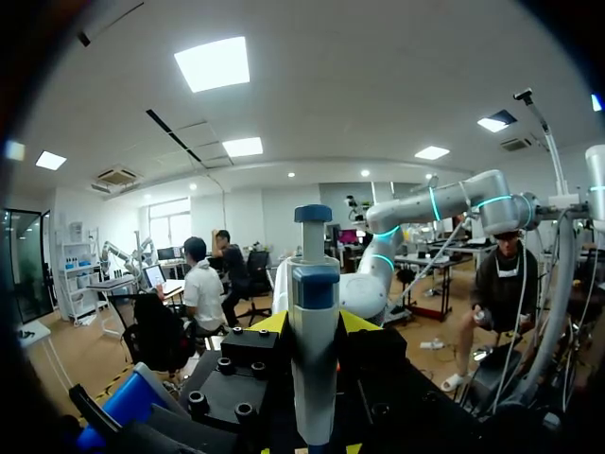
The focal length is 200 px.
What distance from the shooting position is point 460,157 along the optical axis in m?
3.520

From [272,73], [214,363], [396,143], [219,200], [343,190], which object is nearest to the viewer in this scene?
[214,363]

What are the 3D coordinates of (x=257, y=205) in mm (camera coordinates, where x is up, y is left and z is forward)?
(813, 1431, 5072)

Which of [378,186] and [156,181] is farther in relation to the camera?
[378,186]

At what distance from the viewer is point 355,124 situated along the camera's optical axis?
252.2cm

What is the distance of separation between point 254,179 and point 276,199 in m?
0.963

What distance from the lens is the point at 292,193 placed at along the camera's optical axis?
528.7cm

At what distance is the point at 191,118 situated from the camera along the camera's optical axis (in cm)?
173.7

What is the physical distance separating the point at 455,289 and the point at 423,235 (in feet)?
7.188

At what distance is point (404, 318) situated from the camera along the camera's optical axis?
2149 mm

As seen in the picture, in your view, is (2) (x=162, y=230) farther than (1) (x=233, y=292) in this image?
Yes

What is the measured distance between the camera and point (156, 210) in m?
4.534

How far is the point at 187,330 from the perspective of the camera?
3.456 ft

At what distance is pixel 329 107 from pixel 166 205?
510.6 cm

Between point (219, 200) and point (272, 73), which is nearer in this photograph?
point (272, 73)

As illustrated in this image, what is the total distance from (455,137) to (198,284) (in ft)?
13.985

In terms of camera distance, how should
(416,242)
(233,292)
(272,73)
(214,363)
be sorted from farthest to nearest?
(416,242) → (233,292) → (272,73) → (214,363)

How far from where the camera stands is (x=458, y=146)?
291.5 cm

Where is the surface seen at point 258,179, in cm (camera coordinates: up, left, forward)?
(133.6, 124.9, 441.1)

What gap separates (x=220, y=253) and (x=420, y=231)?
176.13 inches

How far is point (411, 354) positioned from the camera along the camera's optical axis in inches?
57.49

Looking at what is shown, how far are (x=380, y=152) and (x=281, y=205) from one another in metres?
2.835

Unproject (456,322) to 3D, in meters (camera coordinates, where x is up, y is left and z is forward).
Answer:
(-1.005, -1.693, 1.764)
